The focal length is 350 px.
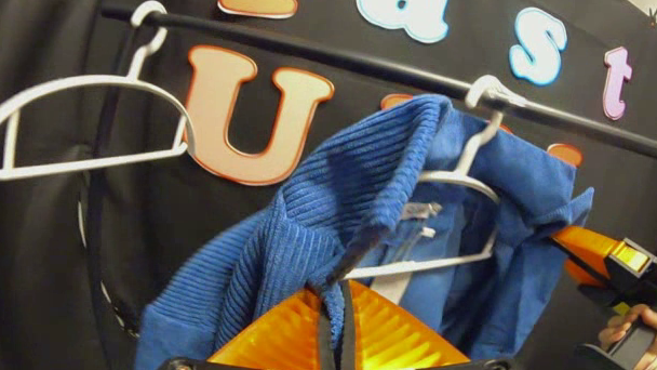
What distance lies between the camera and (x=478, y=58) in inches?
27.94

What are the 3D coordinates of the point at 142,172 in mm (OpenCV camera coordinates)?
(-461, -13, 773)

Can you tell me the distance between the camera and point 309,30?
665mm

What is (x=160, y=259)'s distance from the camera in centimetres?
85.5

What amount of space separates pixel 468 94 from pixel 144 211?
83.2 centimetres

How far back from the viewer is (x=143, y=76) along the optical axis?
0.671 metres

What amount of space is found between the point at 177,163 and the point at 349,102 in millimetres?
429

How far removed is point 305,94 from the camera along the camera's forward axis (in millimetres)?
699

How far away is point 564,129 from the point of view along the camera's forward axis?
241 millimetres

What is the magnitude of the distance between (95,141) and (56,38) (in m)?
0.435

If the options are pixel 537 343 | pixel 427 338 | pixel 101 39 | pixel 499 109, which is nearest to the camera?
pixel 427 338

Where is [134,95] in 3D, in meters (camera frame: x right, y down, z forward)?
(-0.466, -0.215, 0.705)

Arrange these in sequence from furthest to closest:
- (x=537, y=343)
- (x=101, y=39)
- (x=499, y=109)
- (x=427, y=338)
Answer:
(x=537, y=343) > (x=101, y=39) > (x=499, y=109) > (x=427, y=338)

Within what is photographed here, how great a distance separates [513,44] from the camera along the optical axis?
702 millimetres

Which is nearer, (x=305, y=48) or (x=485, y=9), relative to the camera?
(x=305, y=48)

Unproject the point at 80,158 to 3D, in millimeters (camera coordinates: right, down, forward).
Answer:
(-583, -33, 664)

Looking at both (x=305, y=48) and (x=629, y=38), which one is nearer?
(x=305, y=48)

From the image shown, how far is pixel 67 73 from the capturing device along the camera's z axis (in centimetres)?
55.3

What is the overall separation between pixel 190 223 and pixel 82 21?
1.960 feet

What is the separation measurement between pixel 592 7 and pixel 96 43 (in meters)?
1.350

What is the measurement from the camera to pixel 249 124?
718 mm

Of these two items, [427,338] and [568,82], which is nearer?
[427,338]

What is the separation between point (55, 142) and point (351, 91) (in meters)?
0.682
